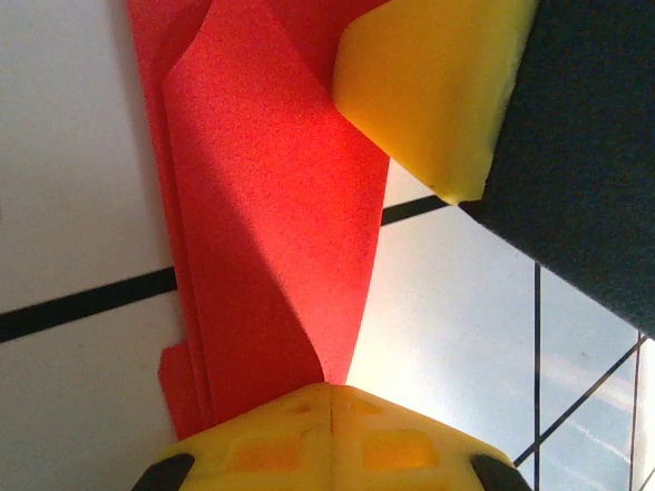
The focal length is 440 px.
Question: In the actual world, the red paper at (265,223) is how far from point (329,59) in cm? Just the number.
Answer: 3.4

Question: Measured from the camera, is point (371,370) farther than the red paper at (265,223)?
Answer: Yep

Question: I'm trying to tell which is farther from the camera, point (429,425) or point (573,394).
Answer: point (573,394)

